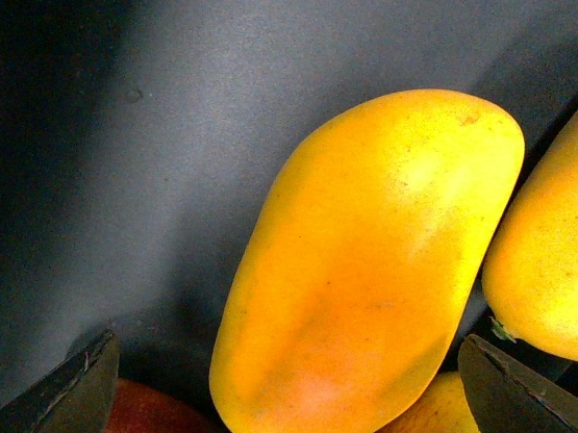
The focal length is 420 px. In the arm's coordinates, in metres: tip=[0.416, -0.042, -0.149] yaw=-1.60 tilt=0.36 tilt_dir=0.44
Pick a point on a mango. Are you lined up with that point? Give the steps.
Mango: at (368, 271)
Where the gripper would land: (286, 346)
Gap right in the picture ≈ 0.017 m
Gap up in the picture ≈ 0.020 m
Picture right, in the arm's axes = (cos(yaw), sin(yaw)) = (cos(-1.60), sin(-1.60)) = (-0.029, -1.000)
Picture up, in the arm's axes = (-sin(yaw), cos(yaw)) = (1.000, -0.029)
Move = gap right * picture right + gap up * picture up = 0.017 * (-0.029, -1.000) + 0.020 * (1.000, -0.029) = (0.020, -0.018) m
Goal = tip + move = (0.416, -0.042) + (0.020, -0.018) = (0.436, -0.060) m
Length of the move = sqrt(0.020^2 + (-0.018)^2) = 0.027 m
Lined up (within 0.02 m)? 0.027 >= 0.02, so no
